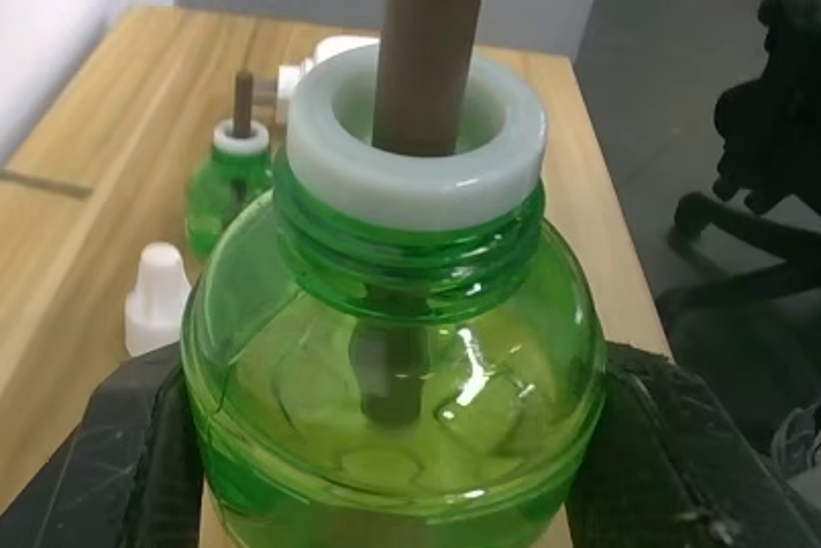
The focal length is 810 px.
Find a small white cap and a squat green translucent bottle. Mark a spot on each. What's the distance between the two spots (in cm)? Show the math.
Small white cap: at (153, 308), depth ≈ 26.7 cm
Squat green translucent bottle: at (394, 341), depth ≈ 6.9 cm
Offset across the image ≈ 5.8 cm
Depth offset = 26.7 − 6.9 = 19.8 cm
Straight-line distance = √(offset across the image² + depth offset²) = √(5.8² + 19.8²) = 20.6 cm
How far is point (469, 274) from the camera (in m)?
0.066
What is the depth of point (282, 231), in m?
0.071
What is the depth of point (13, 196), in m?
0.358
